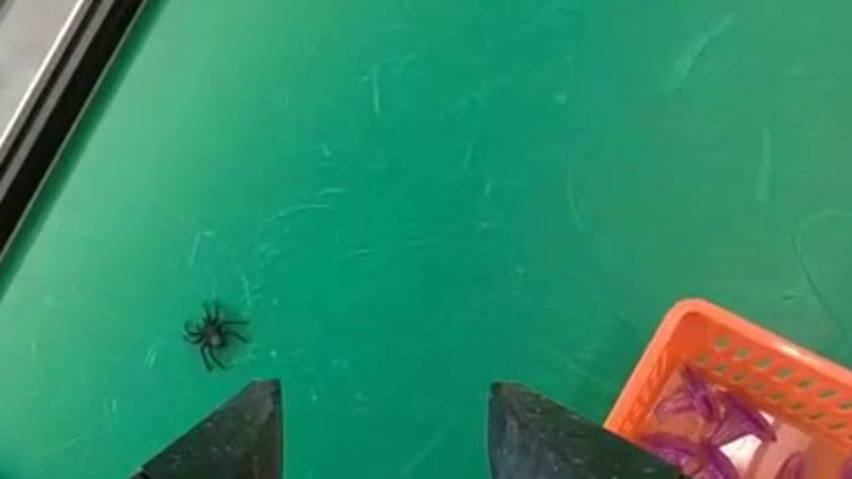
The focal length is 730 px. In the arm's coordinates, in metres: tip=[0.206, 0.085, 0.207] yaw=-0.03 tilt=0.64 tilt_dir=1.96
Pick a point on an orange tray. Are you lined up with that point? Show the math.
Orange tray: at (812, 414)
Going straight down, the gripper lands at: (493, 437)
Offset right in the picture ≈ 0.116 m
Offset up in the picture ≈ 0.006 m
Picture right, in the arm's axes = (cos(yaw), sin(yaw)) = (cos(-0.03), sin(-0.03)) = (1.000, -0.030)
Picture up, in the arm's axes = (-sin(yaw), cos(yaw)) = (0.030, 1.000)
Move = offset right · picture right + offset up · picture up = 0.116 · (1.000, -0.030) + 0.006 · (0.030, 1.000) = (0.116, 0.003) m
Goal = tip + move = (0.206, 0.085) + (0.116, 0.003) = (0.322, 0.088) m
Length of the move = √(0.116² + 0.003²) = 0.116 m
Lined up (within 0.02 m)? 0.116 ≥ 0.02, so no
